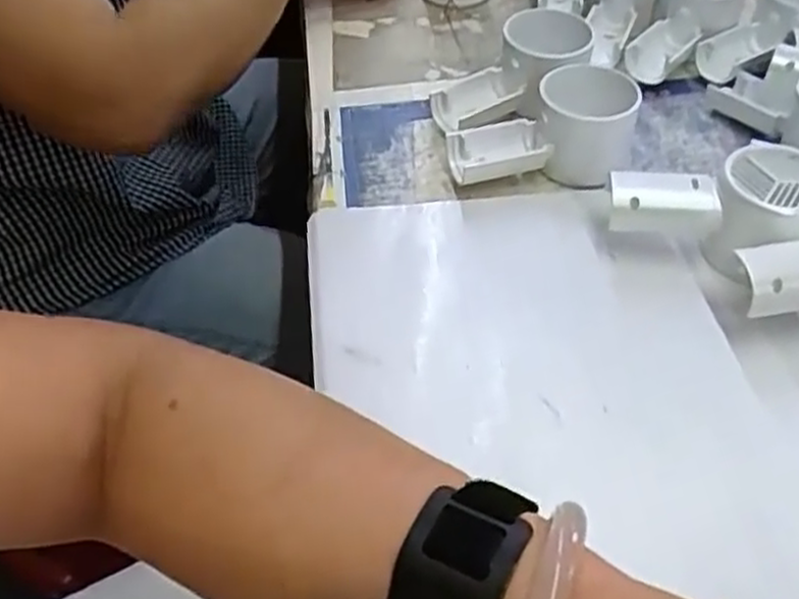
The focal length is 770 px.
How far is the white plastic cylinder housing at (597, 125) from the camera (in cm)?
46.5
